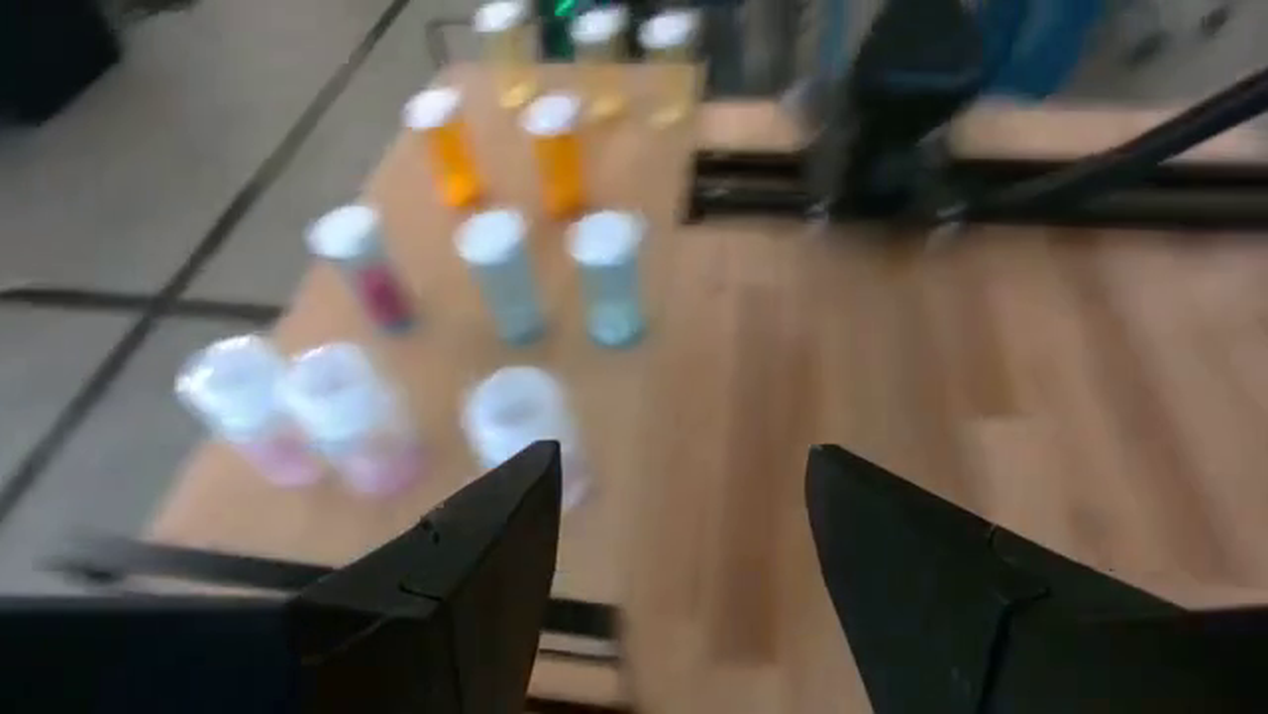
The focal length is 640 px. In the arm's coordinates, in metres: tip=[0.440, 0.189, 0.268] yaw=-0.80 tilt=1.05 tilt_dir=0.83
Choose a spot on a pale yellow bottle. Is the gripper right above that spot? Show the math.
Pale yellow bottle: at (504, 42)
Going straight down, the gripper lands: below the image
Gap right in the image ≈ -0.102 m
Gap up in the image ≈ 0.353 m
Image right, in the arm's axes = (cos(yaw), sin(yaw)) = (cos(-0.80), sin(-0.80)) = (0.697, -0.717)
Image up, in the arm's axes = (-sin(yaw), cos(yaw)) = (0.717, 0.697)
Move = gap right × image right + gap up × image up = -0.102 × (0.697, -0.717) + 0.353 × (0.717, 0.697) = (0.182, 0.319) m
Target = tip + move = (0.440, 0.189) + (0.182, 0.319) = (0.622, 0.508) m
Length of the move = √(0.182² + 0.319²) = 0.367 m
Lined up (within 0.02 m)? 0.367 ≥ 0.02, so no
